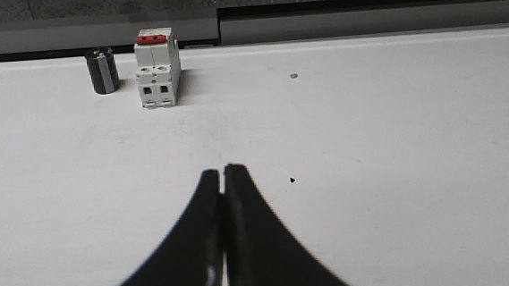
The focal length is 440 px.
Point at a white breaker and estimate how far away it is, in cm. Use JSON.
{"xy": [157, 68], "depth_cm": 44.9}
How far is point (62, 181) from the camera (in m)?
0.377
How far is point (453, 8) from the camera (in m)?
0.544
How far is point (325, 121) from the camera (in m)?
0.416
